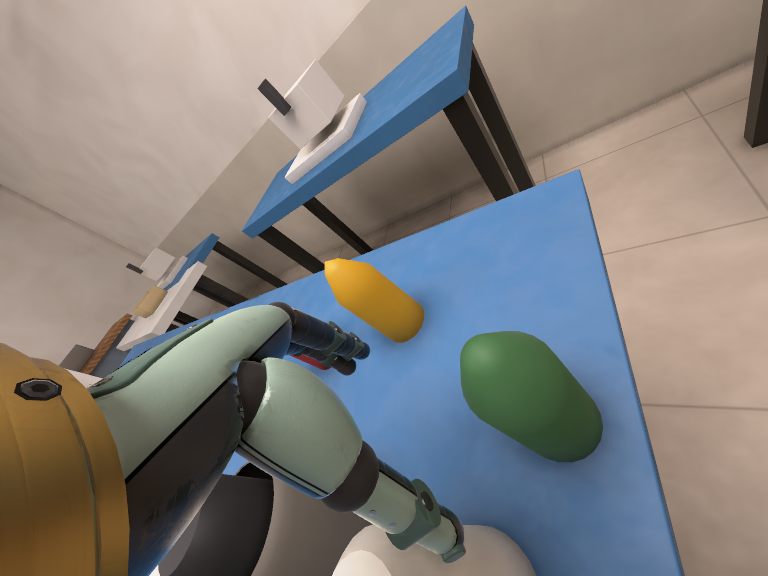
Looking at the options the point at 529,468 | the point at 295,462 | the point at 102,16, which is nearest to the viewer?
the point at 295,462

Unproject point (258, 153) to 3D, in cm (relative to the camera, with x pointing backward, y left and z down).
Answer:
(-175.2, 77.2, -82.8)

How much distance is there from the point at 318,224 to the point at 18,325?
3.106 metres

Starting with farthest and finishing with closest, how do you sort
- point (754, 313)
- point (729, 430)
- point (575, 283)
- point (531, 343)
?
point (754, 313) → point (729, 430) → point (575, 283) → point (531, 343)

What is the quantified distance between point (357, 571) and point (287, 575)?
0.309 ft

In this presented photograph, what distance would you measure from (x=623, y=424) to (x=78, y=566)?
9.47 inches

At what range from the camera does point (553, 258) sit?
265 mm

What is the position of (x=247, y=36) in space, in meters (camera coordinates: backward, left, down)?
(-1.337, 0.641, -1.181)

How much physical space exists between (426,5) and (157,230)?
3169 mm

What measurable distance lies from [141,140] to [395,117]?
7.123ft

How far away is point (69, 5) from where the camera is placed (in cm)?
137.2

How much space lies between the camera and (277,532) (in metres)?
0.172

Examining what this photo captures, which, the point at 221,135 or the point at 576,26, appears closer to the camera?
the point at 576,26

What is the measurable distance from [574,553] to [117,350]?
10.419 ft

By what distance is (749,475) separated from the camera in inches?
22.78

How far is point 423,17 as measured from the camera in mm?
1079

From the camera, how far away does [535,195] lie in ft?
1.042

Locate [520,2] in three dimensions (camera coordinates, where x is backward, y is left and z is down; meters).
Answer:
(-0.996, -0.478, -0.999)

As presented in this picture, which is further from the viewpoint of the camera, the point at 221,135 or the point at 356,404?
the point at 221,135

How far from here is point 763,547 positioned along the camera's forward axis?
0.530m

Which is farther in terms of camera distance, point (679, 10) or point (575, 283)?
point (679, 10)

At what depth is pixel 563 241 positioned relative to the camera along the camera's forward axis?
26.7 centimetres

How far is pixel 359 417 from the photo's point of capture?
1.036ft
